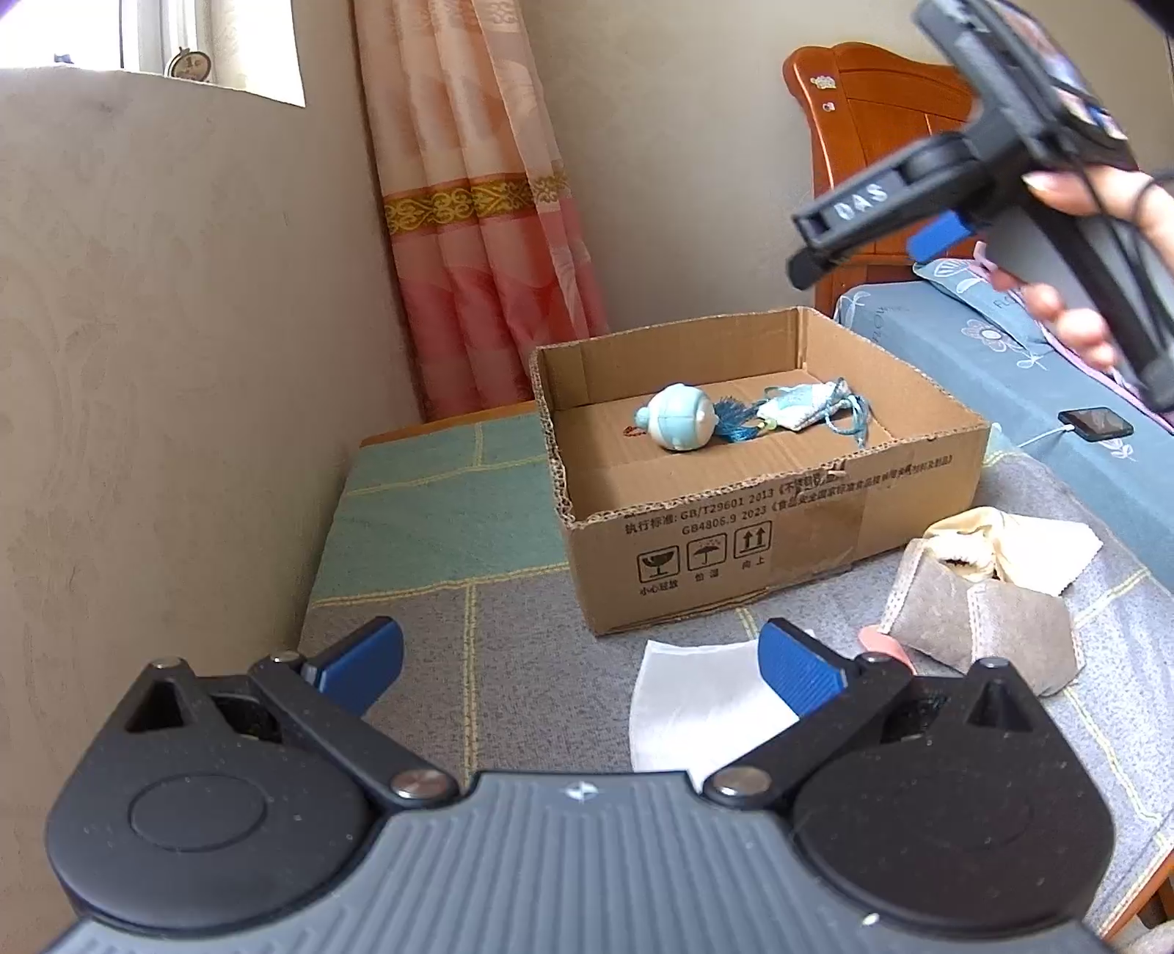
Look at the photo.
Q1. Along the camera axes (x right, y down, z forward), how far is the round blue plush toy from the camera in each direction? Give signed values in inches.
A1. (2.6, -2.0, 14.3)

